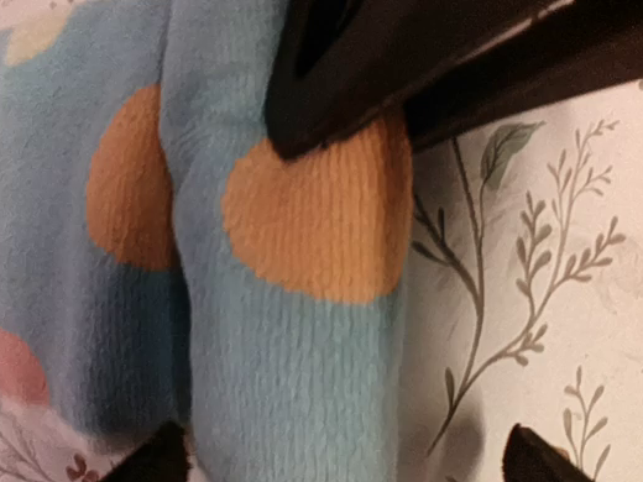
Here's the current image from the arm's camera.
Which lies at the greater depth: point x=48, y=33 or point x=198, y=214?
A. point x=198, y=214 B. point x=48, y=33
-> B. point x=48, y=33
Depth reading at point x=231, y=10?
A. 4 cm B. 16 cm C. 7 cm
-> C. 7 cm
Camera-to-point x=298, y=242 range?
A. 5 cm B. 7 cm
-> B. 7 cm
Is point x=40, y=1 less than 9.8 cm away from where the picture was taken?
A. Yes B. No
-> B. No
